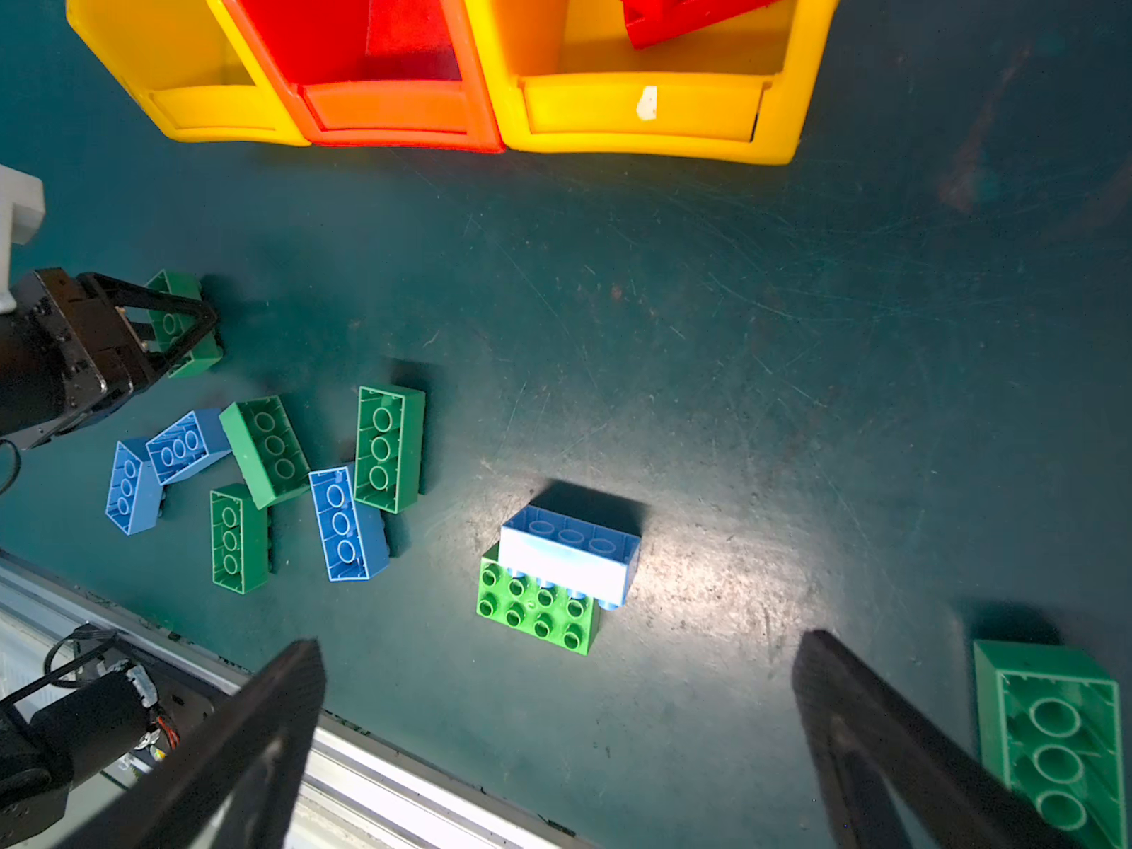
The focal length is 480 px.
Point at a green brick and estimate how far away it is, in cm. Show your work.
Pixel: (257, 429)
Edge pixels: (245, 401), (288, 498)
Span in pixels = √((288 − 245)² + (498 − 401)²) = 106 px
True span ≈ 6.6 cm
Depth = focal length × true span ÷ span in pixels = 480 × 6.6 ÷ 106 = 29.9 cm
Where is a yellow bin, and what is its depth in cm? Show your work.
Pixel: (710, 95)
Edge pixels: (486, 82), (813, 82)
Span in pixels = 813 − 486 = 327 px
True span ≈ 11.8 cm
Depth = focal length × true span ÷ span in pixels = 480 × 11.8 ÷ 327 = 17.3 cm
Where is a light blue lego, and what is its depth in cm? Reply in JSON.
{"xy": [347, 520], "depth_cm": 28.2}
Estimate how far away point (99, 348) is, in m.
0.25
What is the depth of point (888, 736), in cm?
7.0
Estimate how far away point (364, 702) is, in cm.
32.2
